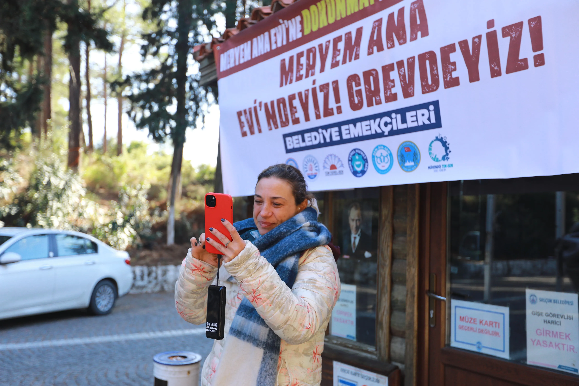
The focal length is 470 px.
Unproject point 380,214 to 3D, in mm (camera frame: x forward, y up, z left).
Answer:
(4051, -183, -788)

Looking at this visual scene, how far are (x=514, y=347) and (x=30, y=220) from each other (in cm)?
1290

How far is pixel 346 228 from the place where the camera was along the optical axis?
4.48 metres

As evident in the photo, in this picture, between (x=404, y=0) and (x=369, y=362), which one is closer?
(x=404, y=0)

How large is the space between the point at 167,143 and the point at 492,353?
15.9 m

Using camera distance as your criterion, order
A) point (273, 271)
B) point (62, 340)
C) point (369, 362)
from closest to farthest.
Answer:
point (273, 271)
point (369, 362)
point (62, 340)

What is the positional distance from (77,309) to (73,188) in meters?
5.33

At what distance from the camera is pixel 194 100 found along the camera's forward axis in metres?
13.2

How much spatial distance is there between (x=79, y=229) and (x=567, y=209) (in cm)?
1294

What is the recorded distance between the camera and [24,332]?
7297mm

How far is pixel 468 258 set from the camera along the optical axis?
3594mm

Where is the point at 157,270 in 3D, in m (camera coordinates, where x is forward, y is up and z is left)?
(12.23, -2.02, 3.45)

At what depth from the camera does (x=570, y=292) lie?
10.0ft

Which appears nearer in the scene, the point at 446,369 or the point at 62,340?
the point at 446,369

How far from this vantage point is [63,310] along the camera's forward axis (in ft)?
27.8

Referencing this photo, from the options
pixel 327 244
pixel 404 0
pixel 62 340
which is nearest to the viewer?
pixel 327 244

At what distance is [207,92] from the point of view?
1323cm

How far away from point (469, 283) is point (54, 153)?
1355 cm

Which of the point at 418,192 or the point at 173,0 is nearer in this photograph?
the point at 418,192

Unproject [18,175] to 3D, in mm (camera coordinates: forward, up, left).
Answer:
(14125, 541, 8147)

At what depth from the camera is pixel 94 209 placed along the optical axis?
14398mm

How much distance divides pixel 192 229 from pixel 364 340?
42.4 feet

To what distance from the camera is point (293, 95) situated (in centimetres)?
420
